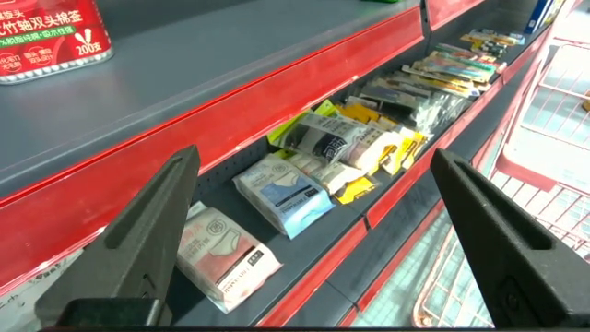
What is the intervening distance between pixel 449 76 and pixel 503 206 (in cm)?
107.8

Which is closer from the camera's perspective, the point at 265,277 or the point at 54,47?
the point at 54,47

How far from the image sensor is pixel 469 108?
915 mm

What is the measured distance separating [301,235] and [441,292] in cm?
66.5

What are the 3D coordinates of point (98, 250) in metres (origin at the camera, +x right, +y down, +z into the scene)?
(-0.051, 0.020, 0.078)

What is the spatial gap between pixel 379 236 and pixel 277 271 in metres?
0.586

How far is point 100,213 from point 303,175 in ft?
1.673

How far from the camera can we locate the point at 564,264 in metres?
0.076

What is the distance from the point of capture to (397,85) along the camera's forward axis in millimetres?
946

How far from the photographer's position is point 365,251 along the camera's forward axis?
100.9 centimetres

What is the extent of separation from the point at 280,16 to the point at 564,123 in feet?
6.767

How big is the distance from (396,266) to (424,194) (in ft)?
1.086

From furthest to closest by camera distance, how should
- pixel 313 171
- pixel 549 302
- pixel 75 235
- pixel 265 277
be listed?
pixel 313 171
pixel 265 277
pixel 75 235
pixel 549 302

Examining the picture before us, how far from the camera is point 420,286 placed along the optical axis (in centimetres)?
103.4

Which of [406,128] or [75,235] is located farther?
[406,128]

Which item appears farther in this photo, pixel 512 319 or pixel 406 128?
pixel 406 128

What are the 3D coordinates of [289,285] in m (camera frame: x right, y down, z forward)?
(-0.010, 0.206, 0.544)

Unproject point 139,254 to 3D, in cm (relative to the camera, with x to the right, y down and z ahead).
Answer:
(-4.1, 2.2, 7.9)

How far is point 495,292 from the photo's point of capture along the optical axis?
0.089m

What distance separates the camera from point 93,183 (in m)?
0.170

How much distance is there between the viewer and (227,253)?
53.9 centimetres

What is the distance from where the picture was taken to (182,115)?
193 millimetres

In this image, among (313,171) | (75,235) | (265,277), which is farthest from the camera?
(313,171)
